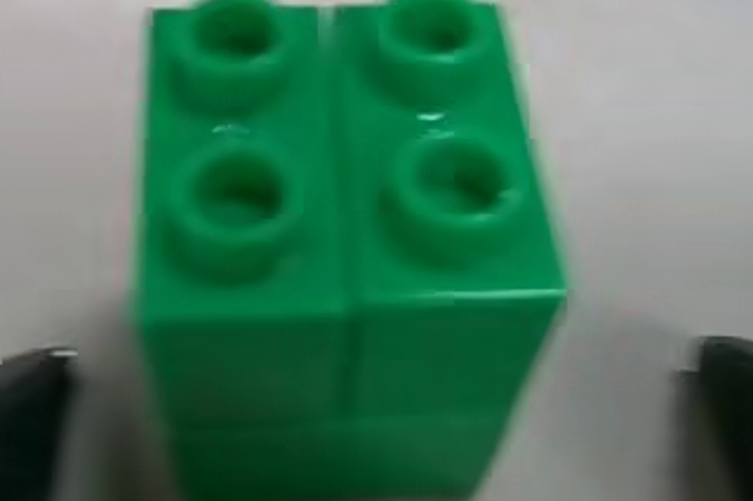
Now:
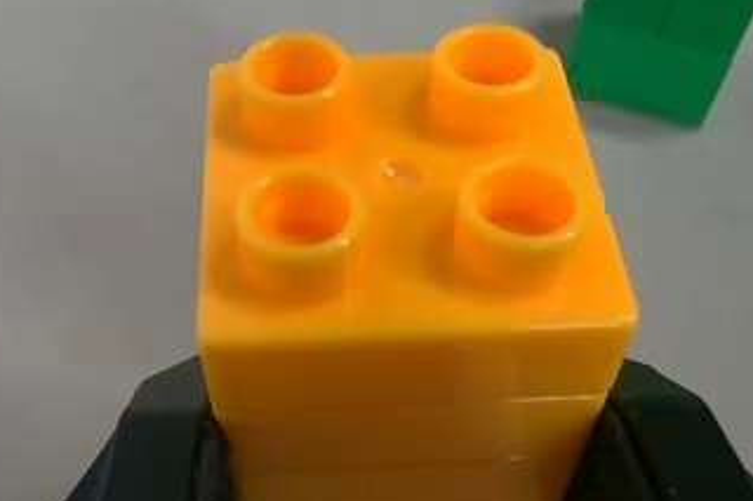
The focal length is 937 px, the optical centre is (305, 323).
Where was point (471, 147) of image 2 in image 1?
moved
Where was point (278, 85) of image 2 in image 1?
moved
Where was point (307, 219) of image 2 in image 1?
moved
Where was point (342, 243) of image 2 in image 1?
moved
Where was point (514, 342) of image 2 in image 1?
moved
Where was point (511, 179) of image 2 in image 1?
moved
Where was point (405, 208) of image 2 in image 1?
moved
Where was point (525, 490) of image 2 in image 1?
on the gripper
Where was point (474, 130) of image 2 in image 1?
moved
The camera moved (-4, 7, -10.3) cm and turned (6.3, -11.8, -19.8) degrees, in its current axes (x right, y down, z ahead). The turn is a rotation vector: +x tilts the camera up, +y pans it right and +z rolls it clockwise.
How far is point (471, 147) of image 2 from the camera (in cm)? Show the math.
Same point in image 1: it moved, so can't triangulate
Estimated depth ≈ 8.0 cm
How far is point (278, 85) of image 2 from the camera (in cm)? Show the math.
Same point in image 1: it moved, so can't triangulate
Estimated depth ≈ 8.3 cm
